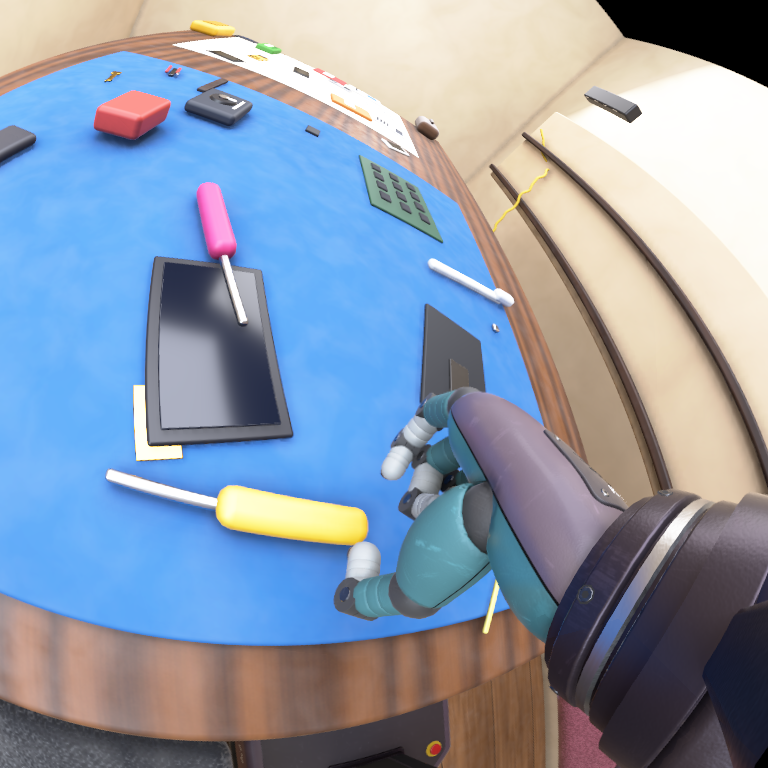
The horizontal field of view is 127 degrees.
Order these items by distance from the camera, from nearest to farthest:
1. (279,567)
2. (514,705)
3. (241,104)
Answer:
(279,567)
(241,104)
(514,705)

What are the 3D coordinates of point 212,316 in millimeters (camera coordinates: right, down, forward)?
(-127, -50, 233)

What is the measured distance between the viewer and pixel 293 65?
0.910m

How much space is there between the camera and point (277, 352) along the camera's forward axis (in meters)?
0.263

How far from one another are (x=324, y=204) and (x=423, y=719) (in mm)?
1051

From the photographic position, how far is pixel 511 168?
1479 millimetres

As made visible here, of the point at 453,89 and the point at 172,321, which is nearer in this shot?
the point at 172,321

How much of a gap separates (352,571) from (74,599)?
0.497 feet

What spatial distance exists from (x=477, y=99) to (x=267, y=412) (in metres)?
3.080

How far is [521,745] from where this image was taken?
807mm

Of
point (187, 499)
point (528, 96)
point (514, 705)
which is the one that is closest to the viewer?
point (187, 499)

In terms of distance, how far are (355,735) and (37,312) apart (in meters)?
0.852

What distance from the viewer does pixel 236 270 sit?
268mm

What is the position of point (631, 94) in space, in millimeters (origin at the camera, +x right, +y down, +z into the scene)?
(1684, -1969, 1328)

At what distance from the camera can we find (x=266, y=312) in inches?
10.59

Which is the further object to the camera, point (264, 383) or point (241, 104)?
point (241, 104)

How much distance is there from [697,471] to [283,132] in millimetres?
1155

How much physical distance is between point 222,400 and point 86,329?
0.113 metres

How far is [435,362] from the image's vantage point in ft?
1.222

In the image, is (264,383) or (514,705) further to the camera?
(514,705)

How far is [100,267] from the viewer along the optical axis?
0.194 m

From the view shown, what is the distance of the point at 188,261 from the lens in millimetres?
243

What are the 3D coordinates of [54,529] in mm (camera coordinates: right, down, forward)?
(-174, 77, 112)
